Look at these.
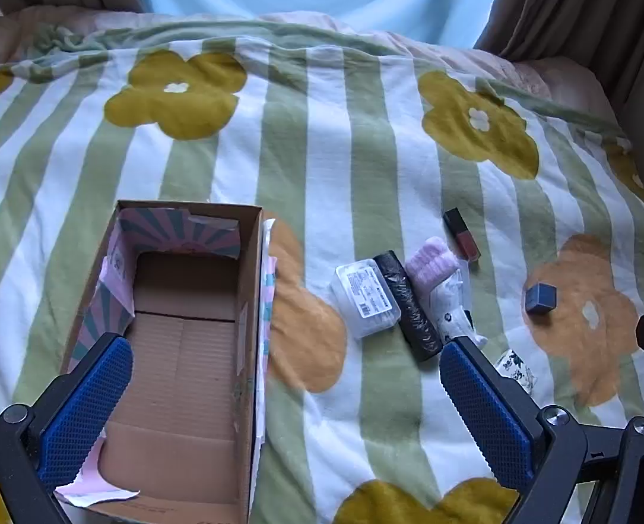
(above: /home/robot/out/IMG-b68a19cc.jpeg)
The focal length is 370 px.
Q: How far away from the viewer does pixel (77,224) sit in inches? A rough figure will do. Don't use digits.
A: Seventeen inches.
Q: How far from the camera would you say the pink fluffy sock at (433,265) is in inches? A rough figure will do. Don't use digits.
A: Seventeen inches.
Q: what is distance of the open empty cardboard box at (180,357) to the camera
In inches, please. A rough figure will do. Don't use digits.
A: Fifteen inches.
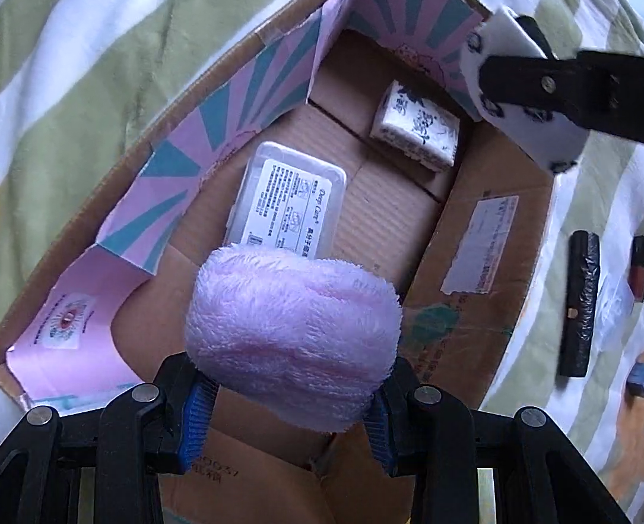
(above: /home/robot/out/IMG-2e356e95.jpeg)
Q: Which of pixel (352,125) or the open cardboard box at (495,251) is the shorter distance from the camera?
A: The open cardboard box at (495,251).
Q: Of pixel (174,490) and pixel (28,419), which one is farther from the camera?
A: Pixel (174,490).
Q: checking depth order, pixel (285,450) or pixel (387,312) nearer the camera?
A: Pixel (387,312).
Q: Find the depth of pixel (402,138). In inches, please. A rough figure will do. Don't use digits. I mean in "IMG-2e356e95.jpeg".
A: Nine inches.
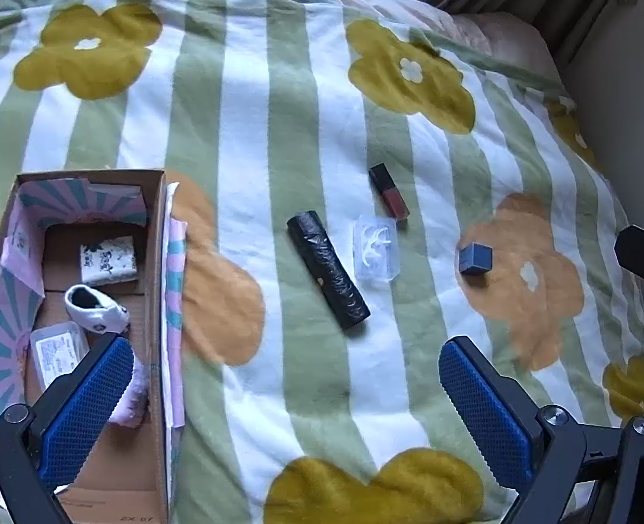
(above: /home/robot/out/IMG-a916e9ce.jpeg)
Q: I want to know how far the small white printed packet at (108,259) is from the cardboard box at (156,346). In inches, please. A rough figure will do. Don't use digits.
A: Six inches.
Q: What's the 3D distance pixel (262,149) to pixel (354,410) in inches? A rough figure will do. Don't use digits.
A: Fourteen inches.
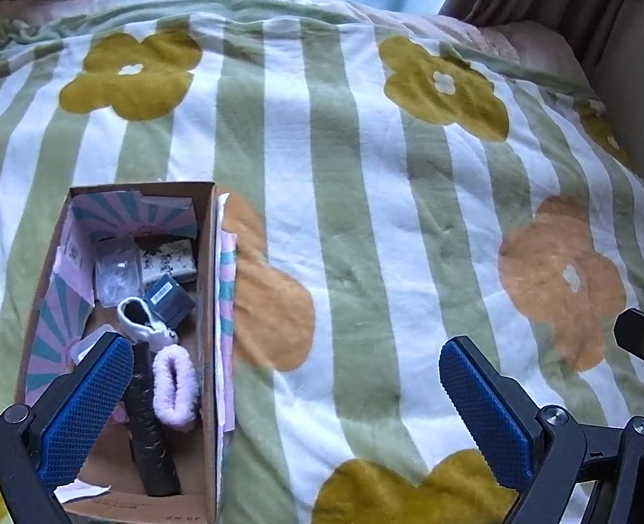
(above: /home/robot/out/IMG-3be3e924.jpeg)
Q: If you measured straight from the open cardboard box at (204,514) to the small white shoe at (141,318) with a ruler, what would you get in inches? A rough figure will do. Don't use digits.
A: Eight inches.
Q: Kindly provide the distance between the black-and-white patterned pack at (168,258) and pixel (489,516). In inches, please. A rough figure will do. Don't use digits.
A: Eighteen inches.
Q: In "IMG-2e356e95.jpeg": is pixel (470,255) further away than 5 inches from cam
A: Yep.
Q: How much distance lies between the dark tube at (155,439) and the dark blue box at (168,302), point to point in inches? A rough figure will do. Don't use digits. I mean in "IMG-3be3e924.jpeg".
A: Six inches.
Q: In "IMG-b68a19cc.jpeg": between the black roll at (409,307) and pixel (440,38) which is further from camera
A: Pixel (440,38).
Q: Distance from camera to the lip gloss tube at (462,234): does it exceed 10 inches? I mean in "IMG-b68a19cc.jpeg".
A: Yep.
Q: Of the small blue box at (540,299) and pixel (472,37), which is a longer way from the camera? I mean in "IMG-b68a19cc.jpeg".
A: Pixel (472,37).
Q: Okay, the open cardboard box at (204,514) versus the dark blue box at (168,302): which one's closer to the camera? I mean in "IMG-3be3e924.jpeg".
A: The open cardboard box.
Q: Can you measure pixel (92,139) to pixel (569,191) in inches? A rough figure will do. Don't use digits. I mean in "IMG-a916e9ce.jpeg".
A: Thirty-one inches.
